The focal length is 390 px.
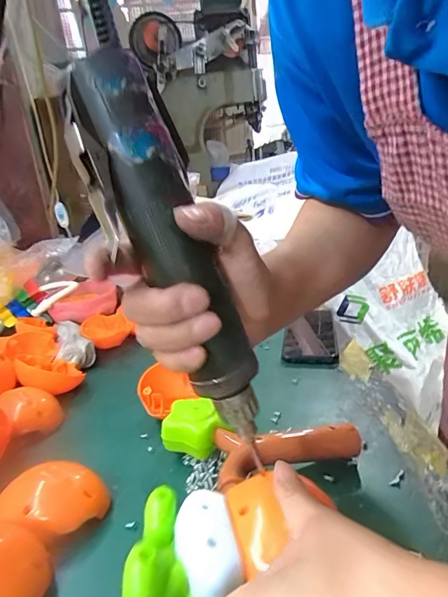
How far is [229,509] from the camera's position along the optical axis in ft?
0.762

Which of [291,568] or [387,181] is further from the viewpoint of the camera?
[387,181]

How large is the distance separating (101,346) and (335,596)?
49.1 cm

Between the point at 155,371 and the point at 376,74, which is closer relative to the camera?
the point at 376,74

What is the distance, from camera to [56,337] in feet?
1.996

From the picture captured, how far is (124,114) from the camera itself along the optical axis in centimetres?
18.8

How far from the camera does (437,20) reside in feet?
0.490

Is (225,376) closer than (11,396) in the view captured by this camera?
Yes

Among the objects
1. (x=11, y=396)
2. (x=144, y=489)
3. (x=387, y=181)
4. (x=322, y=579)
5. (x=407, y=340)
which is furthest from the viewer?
(x=407, y=340)

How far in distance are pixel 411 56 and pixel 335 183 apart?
153 mm

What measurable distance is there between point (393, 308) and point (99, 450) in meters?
0.942

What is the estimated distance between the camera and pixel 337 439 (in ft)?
1.147

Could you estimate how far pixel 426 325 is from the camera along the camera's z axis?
1.147 metres

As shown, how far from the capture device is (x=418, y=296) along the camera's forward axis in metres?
1.129

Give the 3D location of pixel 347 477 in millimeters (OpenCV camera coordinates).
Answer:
(107, 154, 334)

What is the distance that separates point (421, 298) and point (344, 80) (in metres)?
1.052

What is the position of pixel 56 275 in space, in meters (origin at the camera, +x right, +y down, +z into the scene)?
(-0.378, -0.053, 0.874)

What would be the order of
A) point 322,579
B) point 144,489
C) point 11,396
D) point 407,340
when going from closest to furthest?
point 322,579 → point 144,489 → point 11,396 → point 407,340

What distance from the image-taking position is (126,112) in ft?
0.619

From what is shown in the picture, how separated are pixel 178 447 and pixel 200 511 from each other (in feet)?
0.420

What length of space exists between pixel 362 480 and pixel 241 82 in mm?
1787

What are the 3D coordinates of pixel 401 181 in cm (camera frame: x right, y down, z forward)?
(10.0, -6.6, 21.8)

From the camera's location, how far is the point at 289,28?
0.788ft
